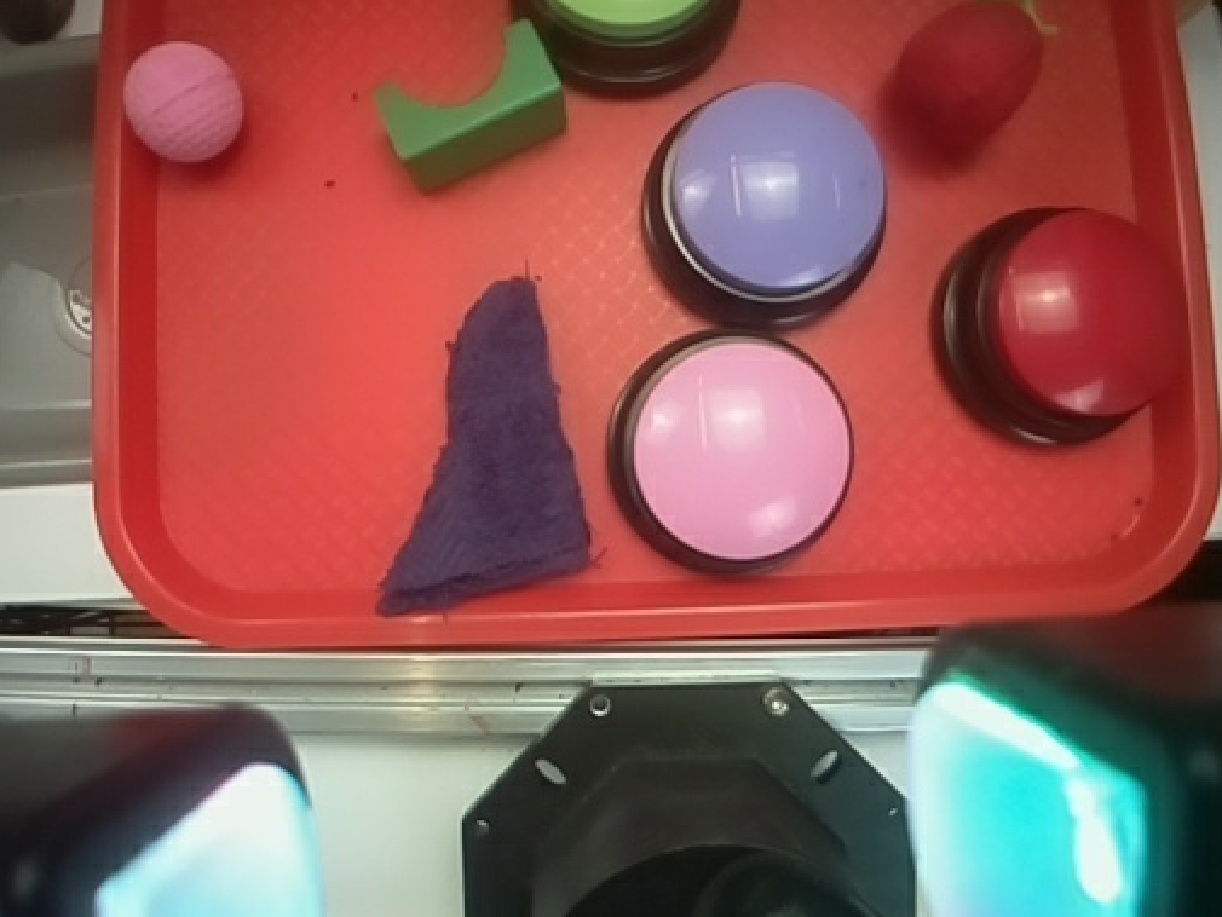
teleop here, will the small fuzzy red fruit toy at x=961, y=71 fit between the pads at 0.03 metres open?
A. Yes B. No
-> B
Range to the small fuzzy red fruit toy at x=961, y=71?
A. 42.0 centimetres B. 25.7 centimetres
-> B
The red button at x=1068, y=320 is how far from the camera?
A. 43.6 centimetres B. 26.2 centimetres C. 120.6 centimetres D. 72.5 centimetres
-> B
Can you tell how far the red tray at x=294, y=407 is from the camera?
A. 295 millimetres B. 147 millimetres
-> A
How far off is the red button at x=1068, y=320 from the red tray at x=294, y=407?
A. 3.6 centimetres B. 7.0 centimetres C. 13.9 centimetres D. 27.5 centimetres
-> D
